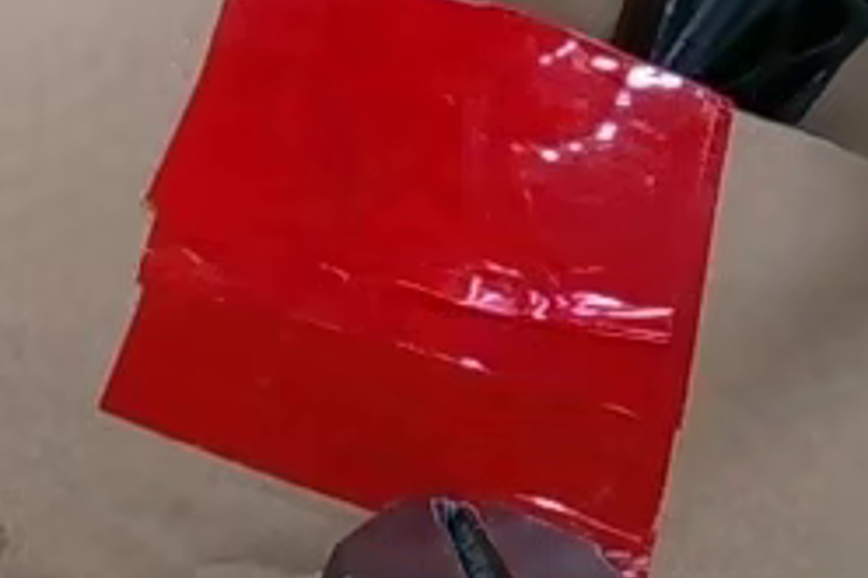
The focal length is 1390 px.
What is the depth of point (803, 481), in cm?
11.4
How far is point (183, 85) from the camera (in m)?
0.117
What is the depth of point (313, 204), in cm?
11.5
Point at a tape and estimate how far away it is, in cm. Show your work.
Location: (414, 239)
Edge pixels: (161, 166), (696, 344)
Size in pixels = sqrt((696 - 161)**2 + (344 - 166)**2) = 564 px
True size ~ 4.8 cm
Depth = focal length * true size / size in pixels = 1390 * 4.8 / 564 = 11.8 cm
